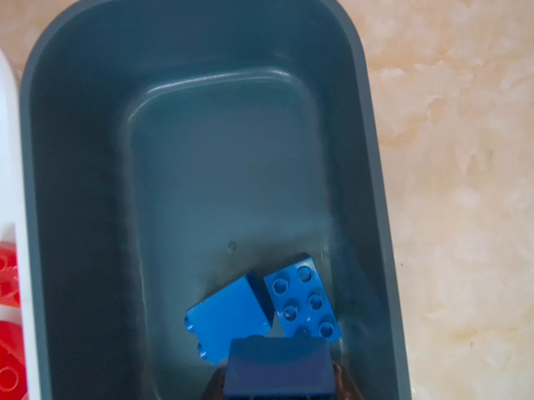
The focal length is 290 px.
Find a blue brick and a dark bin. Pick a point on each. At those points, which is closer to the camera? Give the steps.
Blue brick: pixel (278, 392), depth ≈ 7.8 cm
Dark bin: pixel (200, 129), depth ≈ 19.9 cm
Compare the depths: 7.8 < 19.9
Closer to the camera: blue brick
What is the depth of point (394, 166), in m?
0.197
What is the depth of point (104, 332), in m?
0.167
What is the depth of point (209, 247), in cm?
19.5
